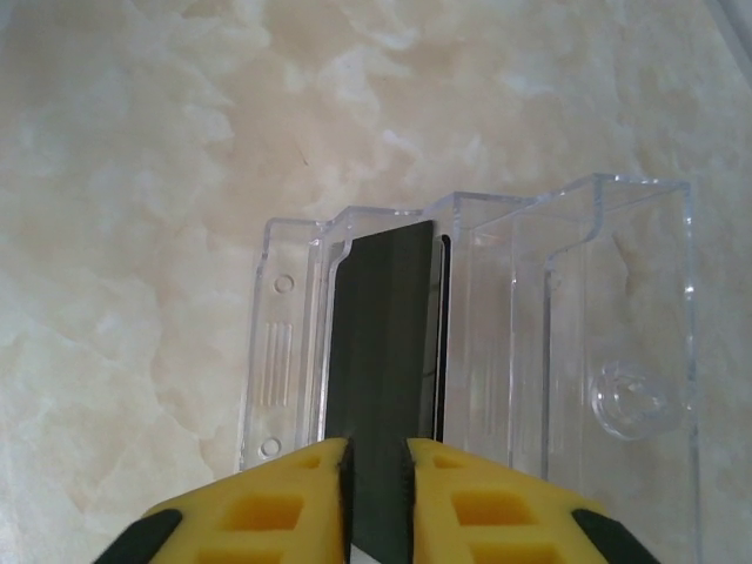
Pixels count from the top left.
remaining stroke from the gripper tips to the dark card located at (382, 330) ... 0.041 metres.
shift to point the jaws at the dark card located at (382, 330) ... Right 0.001 metres, then up 0.006 metres.
